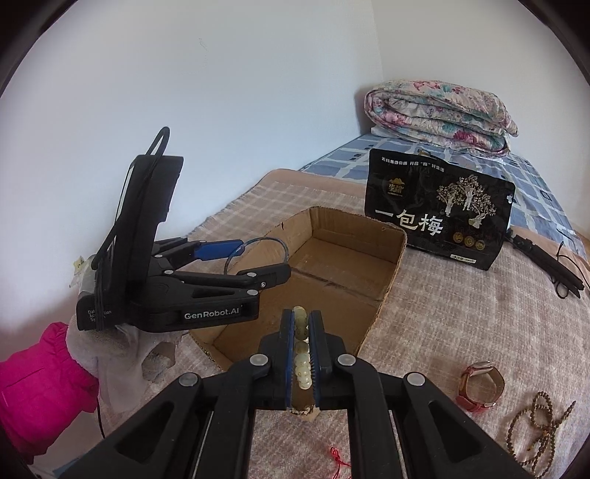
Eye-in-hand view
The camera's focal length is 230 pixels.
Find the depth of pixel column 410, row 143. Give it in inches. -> approximately 32.7 inches
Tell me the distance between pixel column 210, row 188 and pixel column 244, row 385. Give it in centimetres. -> approximately 51.0 centimetres
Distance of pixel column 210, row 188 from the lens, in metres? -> approximately 0.491 metres
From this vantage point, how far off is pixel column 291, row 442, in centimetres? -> approximately 16.8 centimetres
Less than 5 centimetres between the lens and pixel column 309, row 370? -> no
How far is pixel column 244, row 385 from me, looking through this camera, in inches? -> approximately 2.4 inches
